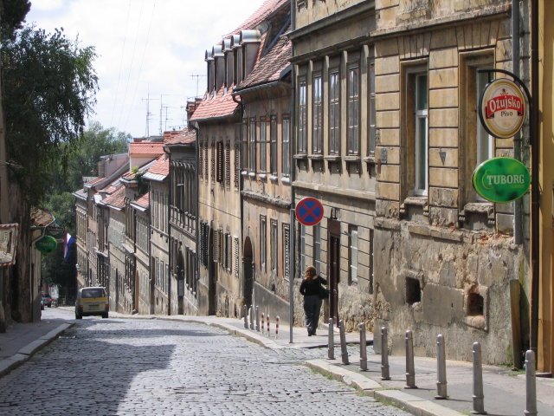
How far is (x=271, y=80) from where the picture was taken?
3388 centimetres

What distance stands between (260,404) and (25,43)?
23007 mm

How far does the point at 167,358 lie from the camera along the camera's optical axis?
69.7 feet

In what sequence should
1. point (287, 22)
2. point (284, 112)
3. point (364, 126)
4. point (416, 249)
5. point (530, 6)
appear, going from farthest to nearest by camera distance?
point (287, 22) → point (284, 112) → point (364, 126) → point (416, 249) → point (530, 6)

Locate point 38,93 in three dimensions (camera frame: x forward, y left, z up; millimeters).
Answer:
(34812, 7215, 3470)

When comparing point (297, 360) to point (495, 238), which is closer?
point (495, 238)

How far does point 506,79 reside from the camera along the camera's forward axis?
47.1 feet

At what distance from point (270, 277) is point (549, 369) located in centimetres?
2180

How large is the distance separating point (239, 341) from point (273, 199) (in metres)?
9.15

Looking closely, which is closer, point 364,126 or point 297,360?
point 297,360

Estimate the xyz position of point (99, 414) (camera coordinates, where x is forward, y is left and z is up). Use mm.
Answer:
(13055, 2008, -2342)

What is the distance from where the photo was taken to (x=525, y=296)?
15203 millimetres

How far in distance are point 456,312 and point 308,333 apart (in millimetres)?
9161

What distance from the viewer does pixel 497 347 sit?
15.8m

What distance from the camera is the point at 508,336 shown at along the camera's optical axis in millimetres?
15469

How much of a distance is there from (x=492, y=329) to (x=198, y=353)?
795cm

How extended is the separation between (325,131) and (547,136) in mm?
13730

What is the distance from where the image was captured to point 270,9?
43.5m

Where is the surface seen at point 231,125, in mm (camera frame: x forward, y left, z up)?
(44281, 1749, 3181)

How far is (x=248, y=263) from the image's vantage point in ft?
135

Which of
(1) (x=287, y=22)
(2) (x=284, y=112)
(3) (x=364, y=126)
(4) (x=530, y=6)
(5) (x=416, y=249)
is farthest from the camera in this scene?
(1) (x=287, y=22)

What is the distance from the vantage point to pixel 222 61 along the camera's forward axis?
1906 inches

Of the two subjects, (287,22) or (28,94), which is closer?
(28,94)
